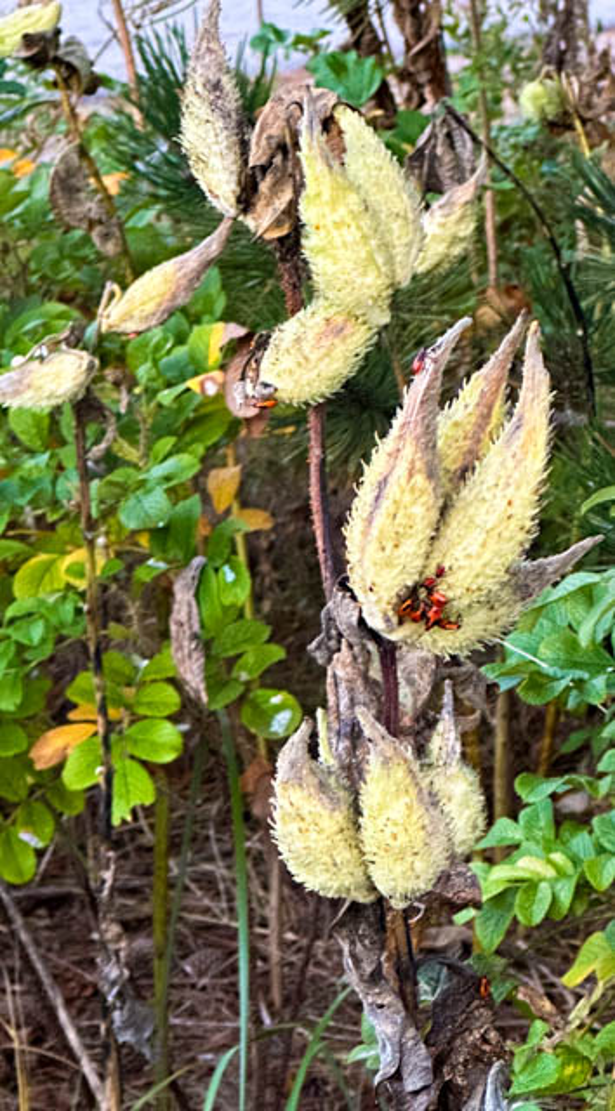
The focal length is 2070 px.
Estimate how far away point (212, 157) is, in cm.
67.7
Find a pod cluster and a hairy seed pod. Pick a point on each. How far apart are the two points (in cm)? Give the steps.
Pod cluster: at (376, 815), depth ≈ 64.1 cm
Hairy seed pod: at (398, 499), depth ≈ 60.9 cm
Offset in the image plane ≈ 9.7 cm
Depth offset = 64.1 − 60.9 = 3.2 cm
Straight-line distance = √(offset in the image plane² + depth offset²) = √(9.7² + 3.2²) = 10.2 cm
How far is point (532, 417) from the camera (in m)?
0.611
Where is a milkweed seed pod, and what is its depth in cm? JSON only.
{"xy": [468, 526], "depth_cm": 61.8}
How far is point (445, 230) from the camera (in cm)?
71.7
